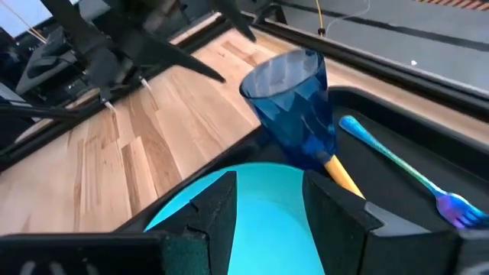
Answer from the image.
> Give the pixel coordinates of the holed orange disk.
I'd need a view that shows the holed orange disk, and this one doesn't.
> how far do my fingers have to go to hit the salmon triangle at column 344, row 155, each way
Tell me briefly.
I can't spot any salmon triangle.
